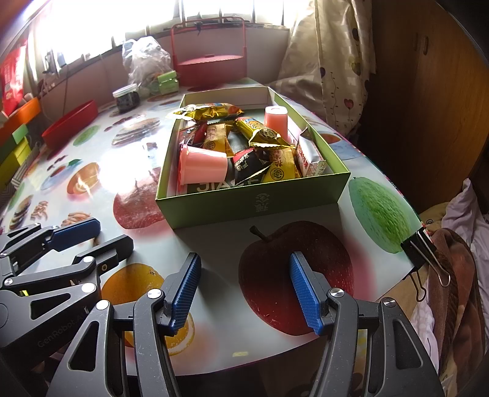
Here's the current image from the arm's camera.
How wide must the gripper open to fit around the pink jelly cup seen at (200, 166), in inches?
Approximately 1.6 in.
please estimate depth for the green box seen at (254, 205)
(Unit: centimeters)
Estimated at 13.9 cm.
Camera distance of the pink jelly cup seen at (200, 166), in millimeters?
Roughly 150 mm.
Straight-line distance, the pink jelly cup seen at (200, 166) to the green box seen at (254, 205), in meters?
That's roughly 0.055 m.
